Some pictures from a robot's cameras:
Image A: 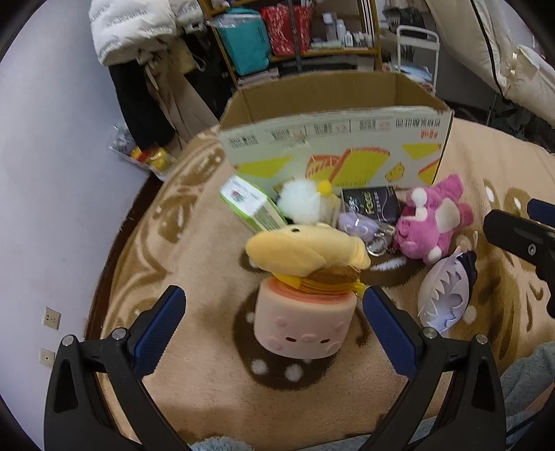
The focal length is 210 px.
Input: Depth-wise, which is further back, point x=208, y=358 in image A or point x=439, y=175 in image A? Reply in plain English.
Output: My answer is point x=439, y=175 in image A.
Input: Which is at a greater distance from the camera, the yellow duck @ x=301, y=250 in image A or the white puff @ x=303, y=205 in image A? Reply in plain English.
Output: I think the white puff.
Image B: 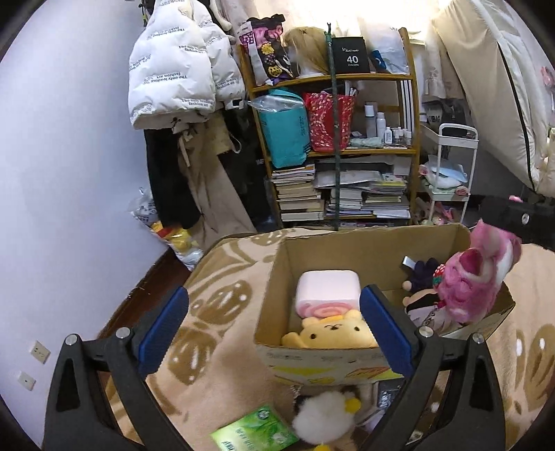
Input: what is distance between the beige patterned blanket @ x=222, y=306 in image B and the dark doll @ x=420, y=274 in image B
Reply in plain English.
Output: Roughly 29.9 centimeters in a straight line.
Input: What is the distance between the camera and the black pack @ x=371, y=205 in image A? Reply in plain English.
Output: I'd estimate 21.4 centimeters.
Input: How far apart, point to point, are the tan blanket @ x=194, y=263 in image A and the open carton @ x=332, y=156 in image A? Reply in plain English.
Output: That's roughly 19.9 centimeters.
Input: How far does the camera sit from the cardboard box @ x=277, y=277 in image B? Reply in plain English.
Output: Depth: 21.9 centimeters.
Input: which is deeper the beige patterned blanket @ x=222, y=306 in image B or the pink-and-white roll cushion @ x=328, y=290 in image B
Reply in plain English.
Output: The beige patterned blanket.
